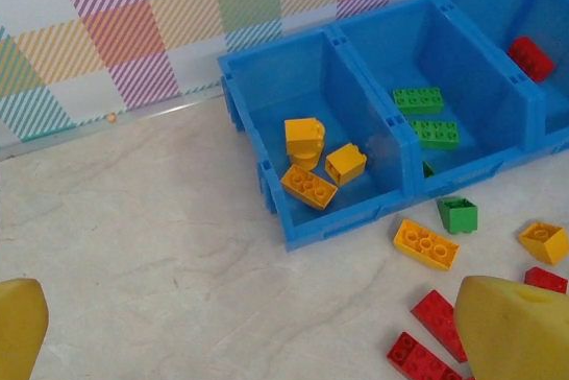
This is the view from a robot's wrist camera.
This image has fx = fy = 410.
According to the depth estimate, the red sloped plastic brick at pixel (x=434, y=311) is 417 mm from the camera.
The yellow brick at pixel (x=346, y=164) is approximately 48 mm in width.
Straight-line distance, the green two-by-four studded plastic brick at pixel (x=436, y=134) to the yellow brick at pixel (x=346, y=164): 130 mm.
